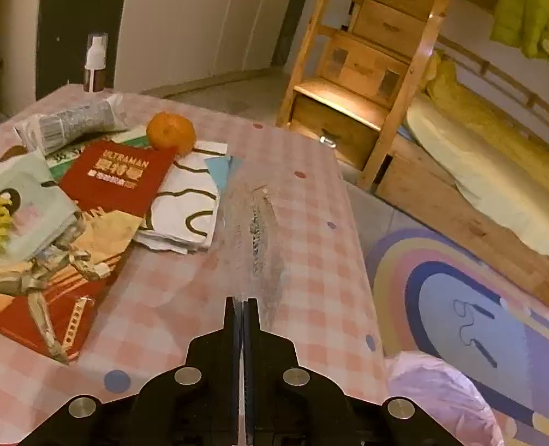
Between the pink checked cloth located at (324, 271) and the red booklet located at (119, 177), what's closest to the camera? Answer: red booklet
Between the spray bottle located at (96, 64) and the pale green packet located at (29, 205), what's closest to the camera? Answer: pale green packet
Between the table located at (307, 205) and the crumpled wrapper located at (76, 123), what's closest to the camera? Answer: crumpled wrapper
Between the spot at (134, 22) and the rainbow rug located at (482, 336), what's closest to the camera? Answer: rainbow rug located at (482, 336)
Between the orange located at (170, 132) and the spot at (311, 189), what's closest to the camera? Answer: orange located at (170, 132)
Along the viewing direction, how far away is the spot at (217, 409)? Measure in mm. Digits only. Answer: 68
